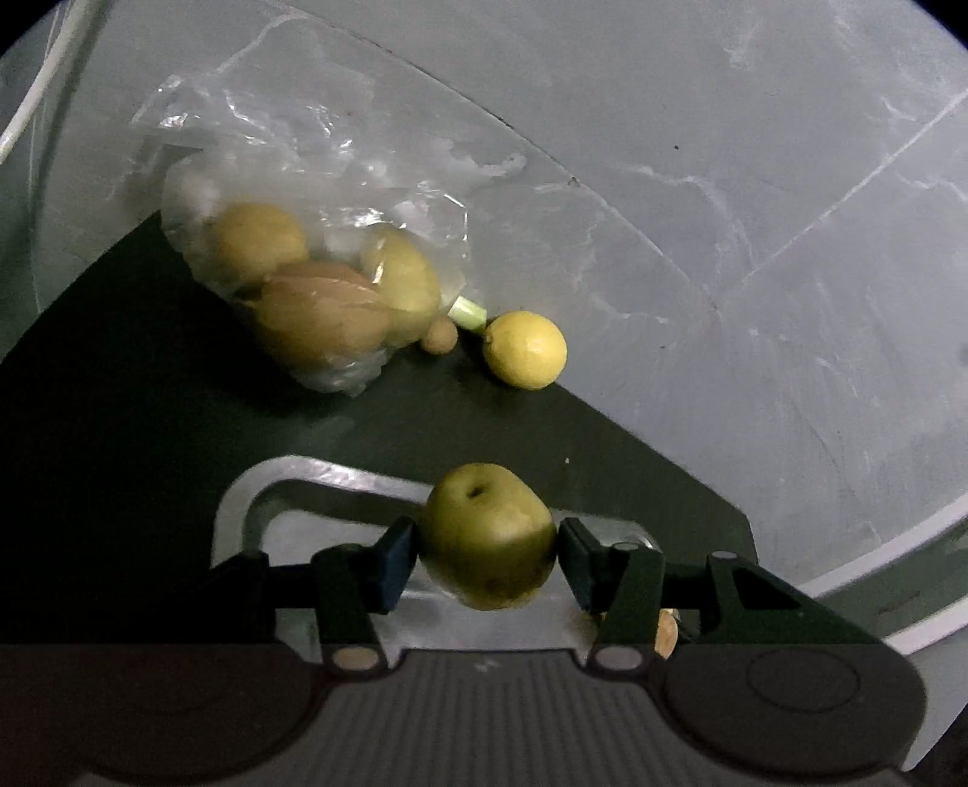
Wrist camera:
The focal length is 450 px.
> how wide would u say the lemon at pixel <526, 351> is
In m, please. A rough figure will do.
0.06m or so.
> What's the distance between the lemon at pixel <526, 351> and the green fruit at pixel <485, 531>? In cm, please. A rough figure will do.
Around 20cm.
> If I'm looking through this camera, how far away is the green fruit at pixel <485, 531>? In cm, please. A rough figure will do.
Estimated at 13cm.
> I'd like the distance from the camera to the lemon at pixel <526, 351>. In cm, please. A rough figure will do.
It's 32cm away.
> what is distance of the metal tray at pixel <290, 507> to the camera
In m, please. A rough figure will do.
It's roughly 0.19m from the lens.
